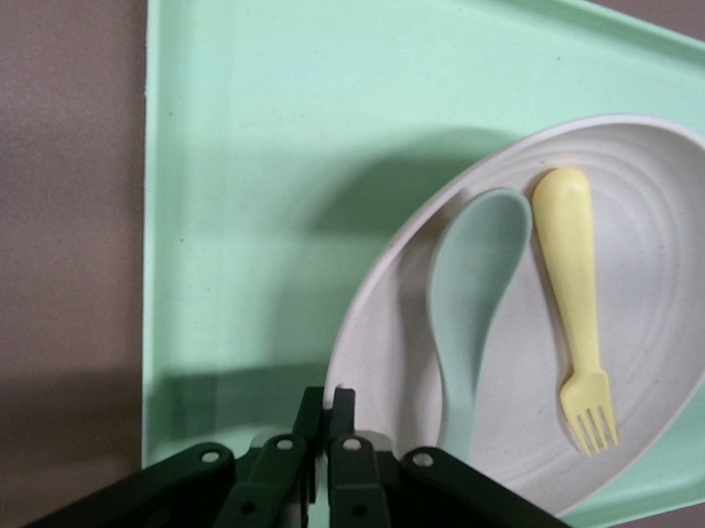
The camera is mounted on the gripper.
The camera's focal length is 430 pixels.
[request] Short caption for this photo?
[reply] Gripper beside a plate with cutlery
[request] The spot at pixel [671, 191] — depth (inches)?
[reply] 6.8
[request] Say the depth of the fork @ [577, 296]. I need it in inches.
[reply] 7.2
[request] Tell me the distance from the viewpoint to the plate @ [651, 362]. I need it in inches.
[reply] 8.4
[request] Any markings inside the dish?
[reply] Yes, it has faint curved rings on its inner surface.
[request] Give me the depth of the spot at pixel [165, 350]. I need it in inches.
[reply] 5.7
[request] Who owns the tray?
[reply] Can't tell from the photo
